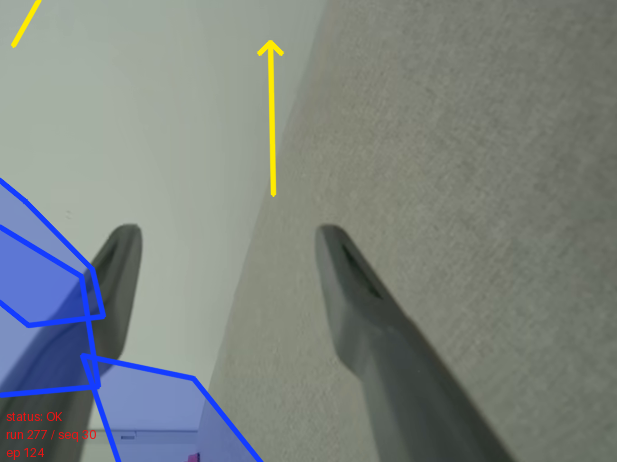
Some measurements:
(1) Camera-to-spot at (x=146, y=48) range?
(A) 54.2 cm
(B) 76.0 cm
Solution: (A)
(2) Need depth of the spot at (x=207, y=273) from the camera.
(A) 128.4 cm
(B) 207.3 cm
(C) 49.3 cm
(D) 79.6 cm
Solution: (D)
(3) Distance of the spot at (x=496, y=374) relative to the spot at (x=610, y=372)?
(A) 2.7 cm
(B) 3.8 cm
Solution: (B)
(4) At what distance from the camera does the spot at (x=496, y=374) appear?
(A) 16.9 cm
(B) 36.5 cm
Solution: (A)
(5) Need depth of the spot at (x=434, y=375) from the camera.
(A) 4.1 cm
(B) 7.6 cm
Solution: (B)
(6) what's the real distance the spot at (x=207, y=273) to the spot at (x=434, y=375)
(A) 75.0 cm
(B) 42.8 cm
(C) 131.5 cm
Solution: (A)
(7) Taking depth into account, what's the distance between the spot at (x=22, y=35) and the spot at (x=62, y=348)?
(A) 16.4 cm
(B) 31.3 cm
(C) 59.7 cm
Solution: (C)
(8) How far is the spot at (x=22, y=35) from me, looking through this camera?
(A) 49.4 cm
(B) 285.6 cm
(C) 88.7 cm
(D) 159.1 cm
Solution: (A)
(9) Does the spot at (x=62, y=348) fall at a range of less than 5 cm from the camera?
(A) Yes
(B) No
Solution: (B)
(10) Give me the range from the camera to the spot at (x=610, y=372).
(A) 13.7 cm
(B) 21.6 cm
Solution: (A)
